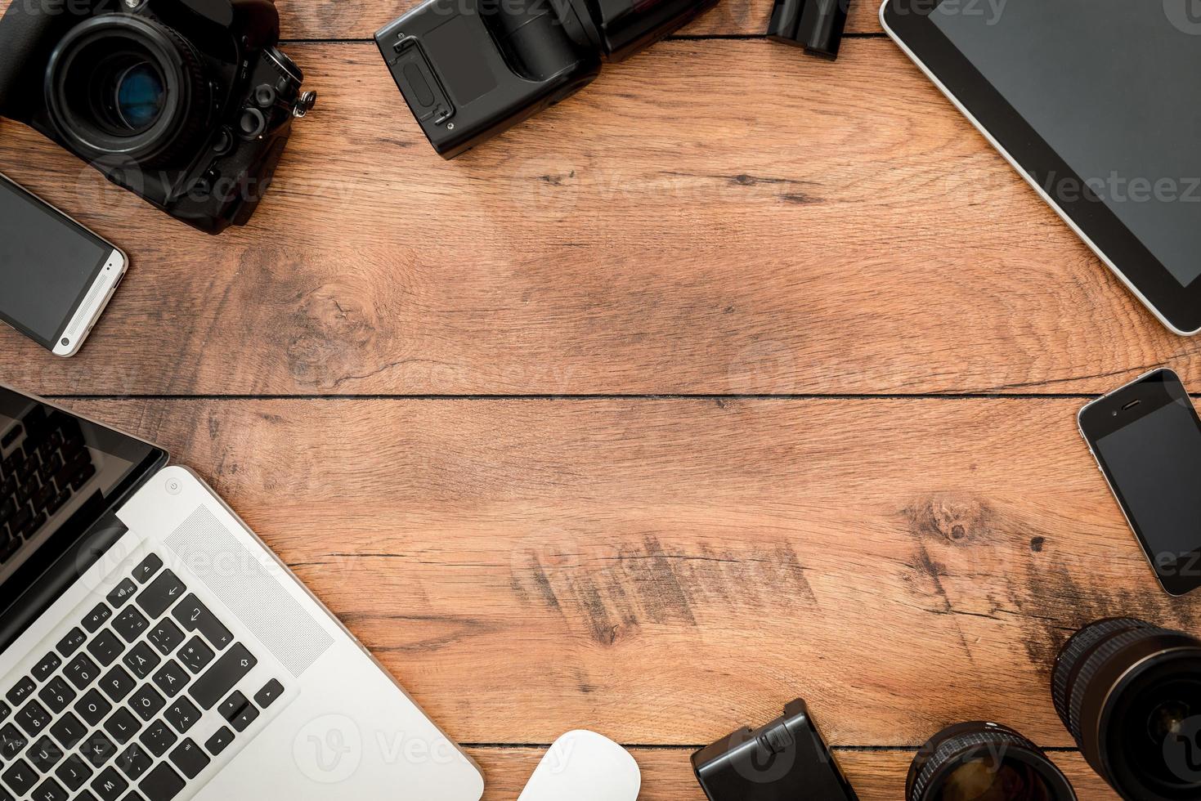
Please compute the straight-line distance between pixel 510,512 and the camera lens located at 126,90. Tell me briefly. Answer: They're about 11.5 inches apart.
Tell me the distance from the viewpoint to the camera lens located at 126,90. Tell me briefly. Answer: Approximately 20.6 inches.
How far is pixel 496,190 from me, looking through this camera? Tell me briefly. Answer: 22.2 inches from the camera.
